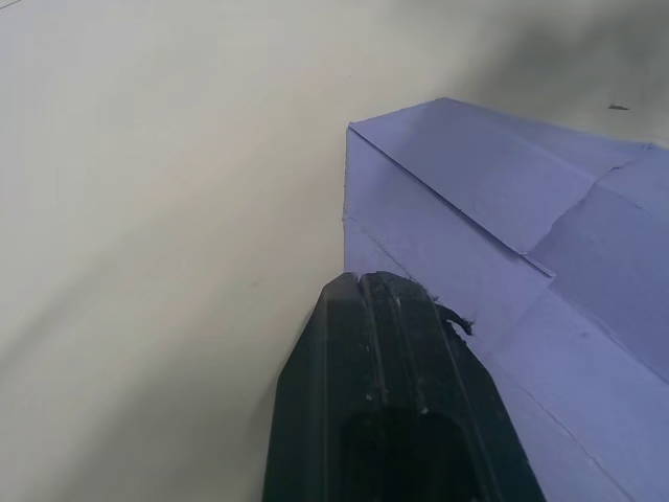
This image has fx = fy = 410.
* **farther from viewpoint the point at (123,386) vs the point at (307,205):** The point at (307,205).
* **distance from the point at (307,205) to the point at (412,265):** 4 centimeters.
* **lens-to-point at (590,201) distance:** 10 centimeters.
* **the point at (477,336) depth:** 9 centimeters.
* **proximity winner the point at (412,265) vs the point at (445,115):** The point at (412,265).
* **camera depth of the point at (499,134):** 12 centimeters.
* **the point at (445,115) distance from the point at (590,201):** 5 centimeters.
